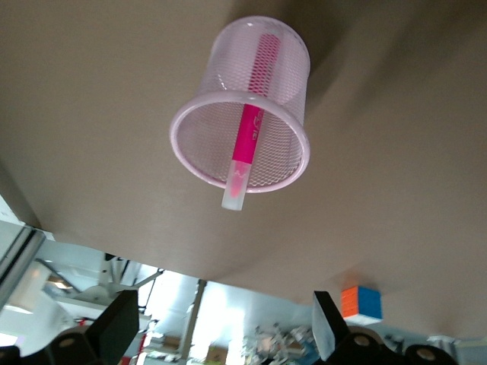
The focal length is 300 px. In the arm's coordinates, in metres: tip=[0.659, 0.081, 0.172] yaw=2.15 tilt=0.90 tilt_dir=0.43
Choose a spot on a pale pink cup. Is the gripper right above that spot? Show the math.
Pale pink cup: at (277, 91)
Spot straight below the gripper: (250, 178)
Gap right in the picture ~ 0.012 m
Gap up in the picture ~ 0.065 m
Picture right, in the arm's axes = (cos(yaw), sin(yaw)) = (cos(2.15), sin(2.15)) = (-0.547, 0.837)
Picture up, in the arm's axes = (-sin(yaw), cos(yaw)) = (-0.837, -0.547)
Move = gap right * picture right + gap up * picture up = 0.012 * (-0.547, 0.837) + 0.065 * (-0.837, -0.547) = (-0.061, -0.026) m
Target = tip + move = (0.659, 0.081) + (-0.061, -0.026) = (0.598, 0.055) m
Length of the move = sqrt((-0.061)**2 + (-0.026)**2) = 0.066 m
Lined up (within 0.02 m)? 0.066 >= 0.02, so no
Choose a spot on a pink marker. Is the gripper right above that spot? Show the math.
Pink marker: at (249, 131)
Spot straight below the gripper: (250, 178)
Gap right in the picture ~ -0.004 m
Gap up in the picture ~ 0.021 m
Picture right, in the arm's axes = (cos(yaw), sin(yaw)) = (cos(2.15), sin(2.15)) = (-0.547, 0.837)
Picture up, in the arm's axes = (-sin(yaw), cos(yaw)) = (-0.837, -0.547)
Move = gap right * picture right + gap up * picture up = -0.004 * (-0.547, 0.837) + 0.021 * (-0.837, -0.547) = (-0.015, -0.015) m
Target = tip + move = (0.659, 0.081) + (-0.015, -0.015) = (0.644, 0.066) m
Length of the move = sqrt((-0.015)**2 + (-0.015)**2) = 0.021 m
Lined up (within 0.02 m)? 0.021 >= 0.02, so no
